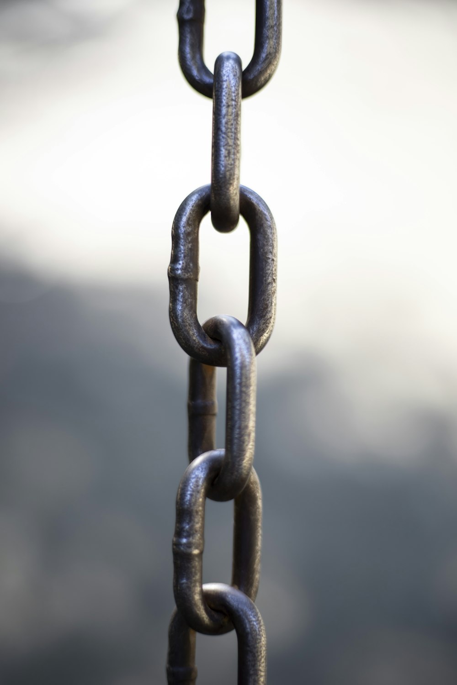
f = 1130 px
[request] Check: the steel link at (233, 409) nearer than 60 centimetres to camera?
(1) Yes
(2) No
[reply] (1)
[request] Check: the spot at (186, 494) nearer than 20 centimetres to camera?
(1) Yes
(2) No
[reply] (2)
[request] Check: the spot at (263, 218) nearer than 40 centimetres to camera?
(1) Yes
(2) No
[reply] (1)
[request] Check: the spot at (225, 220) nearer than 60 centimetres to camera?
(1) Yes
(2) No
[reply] (1)
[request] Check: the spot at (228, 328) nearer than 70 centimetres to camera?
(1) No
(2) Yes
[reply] (2)
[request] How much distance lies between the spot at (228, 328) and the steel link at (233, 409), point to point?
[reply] 0.023 metres
